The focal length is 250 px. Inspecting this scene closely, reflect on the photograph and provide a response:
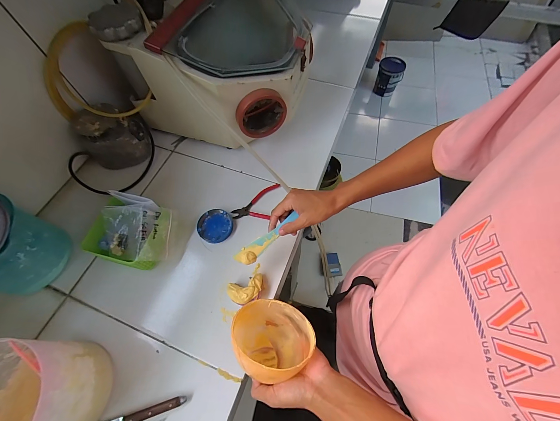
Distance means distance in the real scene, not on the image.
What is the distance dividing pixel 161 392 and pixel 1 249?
0.360m

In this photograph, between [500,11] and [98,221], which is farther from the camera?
[500,11]

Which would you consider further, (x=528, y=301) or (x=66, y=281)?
(x=66, y=281)

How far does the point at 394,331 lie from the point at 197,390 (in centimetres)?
34.6

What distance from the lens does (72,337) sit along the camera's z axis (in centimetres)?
47.9

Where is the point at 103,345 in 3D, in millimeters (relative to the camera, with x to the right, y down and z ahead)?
(-333, 255, 468)

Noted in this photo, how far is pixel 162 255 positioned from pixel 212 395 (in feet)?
0.874

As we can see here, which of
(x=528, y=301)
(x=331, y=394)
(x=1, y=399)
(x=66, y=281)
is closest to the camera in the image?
(x=528, y=301)

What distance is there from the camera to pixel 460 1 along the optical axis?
1.531 metres

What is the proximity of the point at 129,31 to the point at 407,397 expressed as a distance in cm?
75.8

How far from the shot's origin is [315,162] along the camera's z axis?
0.738 m

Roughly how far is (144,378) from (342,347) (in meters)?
0.377

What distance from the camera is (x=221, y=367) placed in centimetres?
44.2

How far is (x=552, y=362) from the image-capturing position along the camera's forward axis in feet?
0.516

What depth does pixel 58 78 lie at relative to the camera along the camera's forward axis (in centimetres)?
55.4

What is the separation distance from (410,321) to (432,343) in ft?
0.123

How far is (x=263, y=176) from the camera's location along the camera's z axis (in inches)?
24.51

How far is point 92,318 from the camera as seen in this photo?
490 millimetres

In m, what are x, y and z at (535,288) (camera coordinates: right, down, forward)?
(0.180, 0.055, 0.174)

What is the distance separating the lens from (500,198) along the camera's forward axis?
228mm

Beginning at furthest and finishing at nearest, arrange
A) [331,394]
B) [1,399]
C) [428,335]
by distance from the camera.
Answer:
[1,399], [331,394], [428,335]

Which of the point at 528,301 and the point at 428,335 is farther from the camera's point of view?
the point at 428,335

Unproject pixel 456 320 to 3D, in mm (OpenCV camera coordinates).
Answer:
(170, 106, 238)
